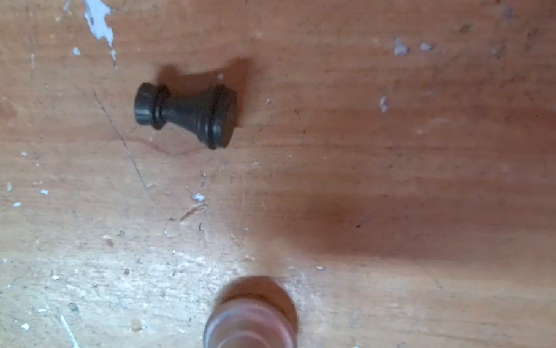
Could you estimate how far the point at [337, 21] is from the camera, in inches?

Approximately 4.7 inches.

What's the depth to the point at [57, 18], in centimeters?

Approximately 12.3 centimeters.

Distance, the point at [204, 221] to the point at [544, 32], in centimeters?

Approximately 10.6 centimeters.

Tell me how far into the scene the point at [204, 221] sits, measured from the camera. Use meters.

Approximately 0.136 meters.

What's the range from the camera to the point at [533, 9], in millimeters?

Approximately 118 millimeters.

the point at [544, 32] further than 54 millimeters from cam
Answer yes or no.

Yes.

